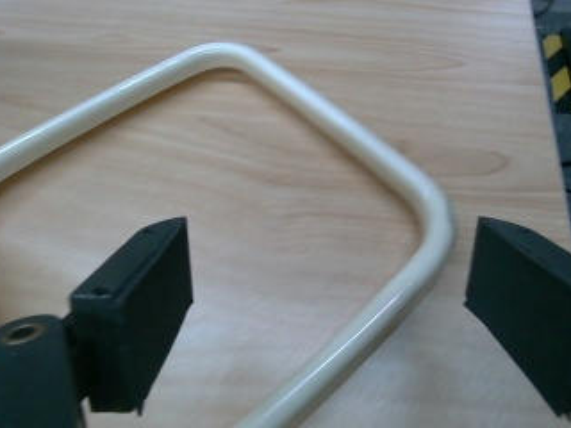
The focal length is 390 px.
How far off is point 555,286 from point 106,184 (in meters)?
0.167

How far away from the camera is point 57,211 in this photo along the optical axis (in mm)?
167

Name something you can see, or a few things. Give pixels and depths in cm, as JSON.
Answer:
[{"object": "cream handle", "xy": [402, 188], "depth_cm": 14.8}]

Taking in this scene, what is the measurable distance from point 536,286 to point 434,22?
0.194 meters

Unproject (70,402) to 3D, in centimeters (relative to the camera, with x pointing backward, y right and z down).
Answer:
(-4.9, -2.7, 2.4)

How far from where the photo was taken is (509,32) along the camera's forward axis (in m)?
0.208

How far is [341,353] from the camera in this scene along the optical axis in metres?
0.116

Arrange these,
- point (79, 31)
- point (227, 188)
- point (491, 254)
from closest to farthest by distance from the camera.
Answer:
point (491, 254), point (227, 188), point (79, 31)

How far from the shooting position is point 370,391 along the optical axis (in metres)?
0.120

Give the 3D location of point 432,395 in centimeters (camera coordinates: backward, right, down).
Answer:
(-11.9, 4.6, 5.6)

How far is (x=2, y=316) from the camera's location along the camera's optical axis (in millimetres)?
143

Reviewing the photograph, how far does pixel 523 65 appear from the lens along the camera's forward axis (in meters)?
0.193

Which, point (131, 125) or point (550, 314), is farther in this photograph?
point (131, 125)

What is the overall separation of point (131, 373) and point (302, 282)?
0.080 m

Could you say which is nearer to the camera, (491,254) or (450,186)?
(491,254)

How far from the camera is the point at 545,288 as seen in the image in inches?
2.75

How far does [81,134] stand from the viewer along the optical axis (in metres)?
0.190

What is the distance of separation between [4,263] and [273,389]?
11.8cm
